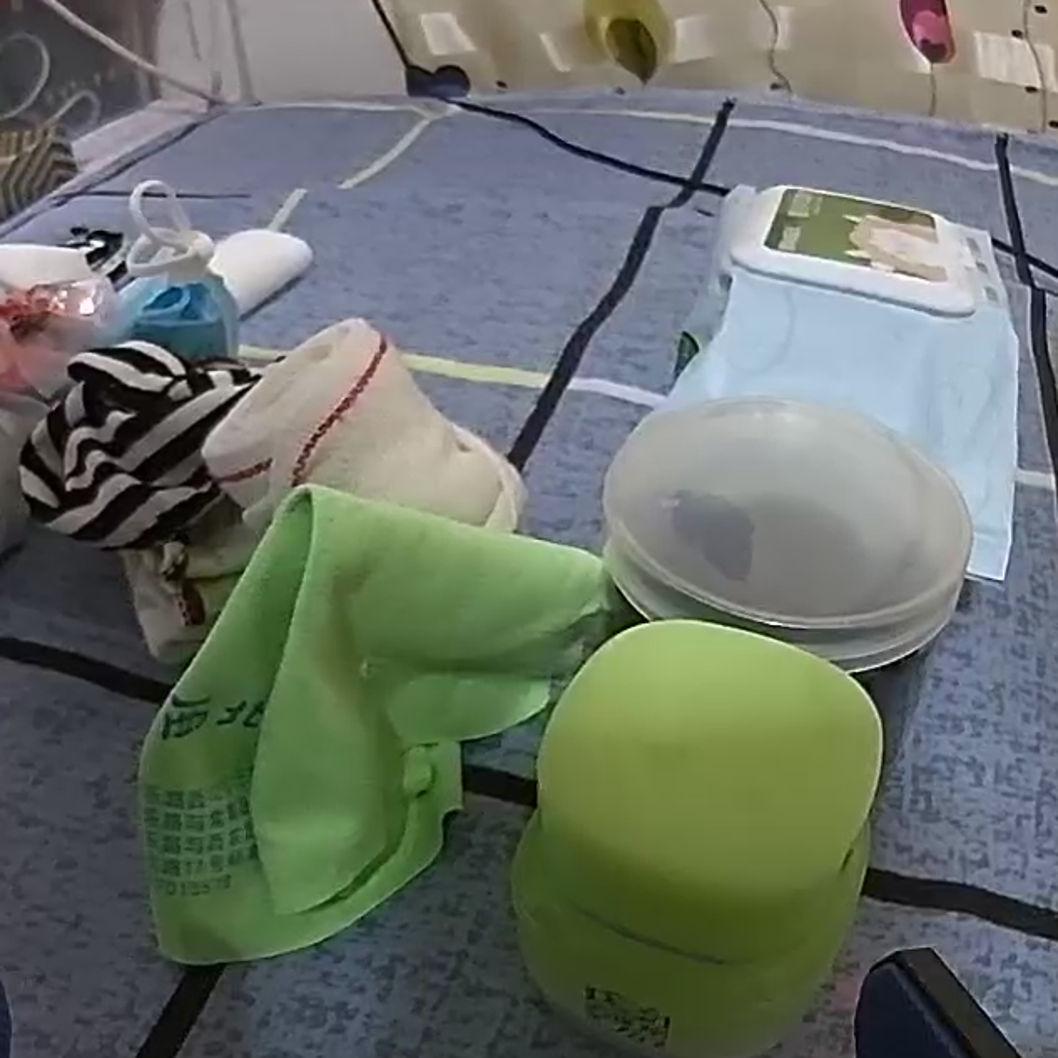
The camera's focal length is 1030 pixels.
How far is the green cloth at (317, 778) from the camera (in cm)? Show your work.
Actual size ≈ 9.1 cm
Endpoints: (211, 959), (466, 526)
Size in pixels = sqrt((466 - 211)^2 + (959 - 526)^2) = 503 px
Depth = focal length * actual size / size in pixels = 1030 * 9.1 / 503 = 18.6 cm
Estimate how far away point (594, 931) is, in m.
0.141
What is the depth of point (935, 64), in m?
0.481
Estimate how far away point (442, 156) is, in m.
0.507
